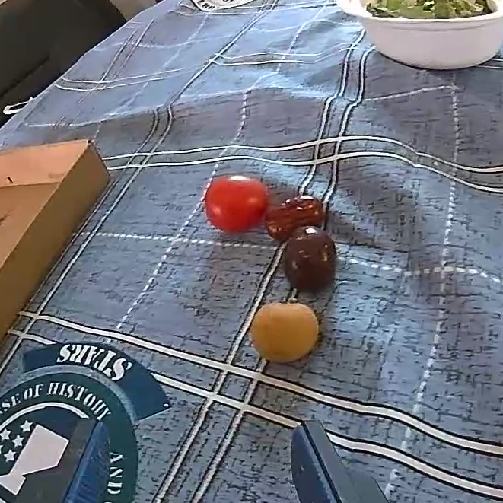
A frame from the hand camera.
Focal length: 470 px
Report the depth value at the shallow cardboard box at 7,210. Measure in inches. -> I'd estimate 15.2 inches.
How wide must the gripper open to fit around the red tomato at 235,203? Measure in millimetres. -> 34 millimetres or so.
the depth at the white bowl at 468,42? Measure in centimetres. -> Maybe 24.1 centimetres.
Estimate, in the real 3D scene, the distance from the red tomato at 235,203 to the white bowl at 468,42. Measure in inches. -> About 8.2 inches, straight-line.
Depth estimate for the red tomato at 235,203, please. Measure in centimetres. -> Estimated at 24.2 centimetres.
